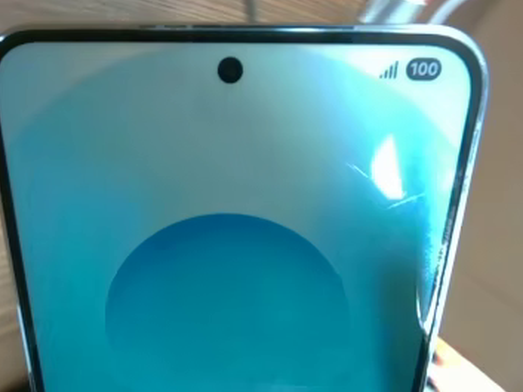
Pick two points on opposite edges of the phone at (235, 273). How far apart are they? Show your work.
True size ≈ 6.9 cm
Endpoints: (14, 273), (446, 273)
Apparent size = 446 − 14 = 432 px
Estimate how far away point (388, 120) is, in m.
0.067
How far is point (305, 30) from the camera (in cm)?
6.3
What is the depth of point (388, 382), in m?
0.084
